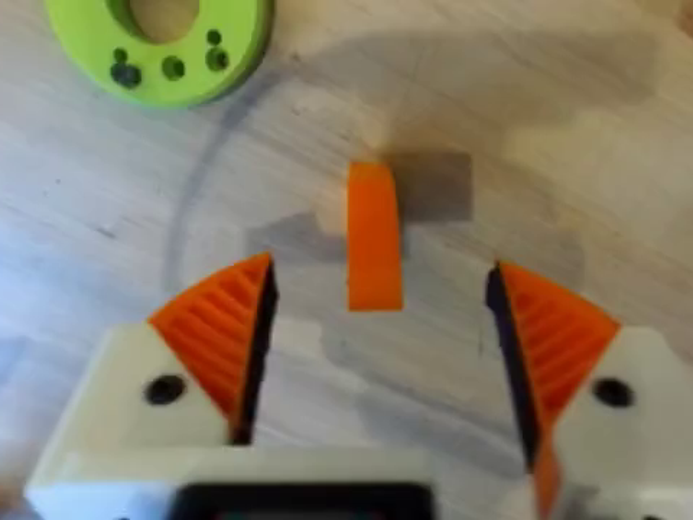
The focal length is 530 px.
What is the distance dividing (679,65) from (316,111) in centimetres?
17.5

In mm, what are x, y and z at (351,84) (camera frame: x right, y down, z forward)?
(3, -83, 247)

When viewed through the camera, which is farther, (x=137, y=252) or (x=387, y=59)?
(x=137, y=252)

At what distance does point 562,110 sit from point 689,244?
103 millimetres

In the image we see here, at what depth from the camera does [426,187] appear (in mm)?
262

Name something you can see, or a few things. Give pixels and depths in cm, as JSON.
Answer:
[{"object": "green disc", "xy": [159, 51], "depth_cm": 22.6}]

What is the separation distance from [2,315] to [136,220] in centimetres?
9.1

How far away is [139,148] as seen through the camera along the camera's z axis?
25.8 centimetres

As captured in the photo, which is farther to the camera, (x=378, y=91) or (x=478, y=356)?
(x=478, y=356)

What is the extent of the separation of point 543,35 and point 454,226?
0.324 feet

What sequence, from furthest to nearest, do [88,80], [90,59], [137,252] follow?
[137,252] → [88,80] → [90,59]

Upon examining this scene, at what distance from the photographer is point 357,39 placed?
241 mm

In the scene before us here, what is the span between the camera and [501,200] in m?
0.264

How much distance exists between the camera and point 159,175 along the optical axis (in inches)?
10.32

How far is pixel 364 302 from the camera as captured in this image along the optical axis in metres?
0.185

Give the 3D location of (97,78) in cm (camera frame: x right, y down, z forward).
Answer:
(-10.6, -7.7, 23.1)

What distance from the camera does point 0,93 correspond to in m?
0.251

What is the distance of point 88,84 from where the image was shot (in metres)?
0.250
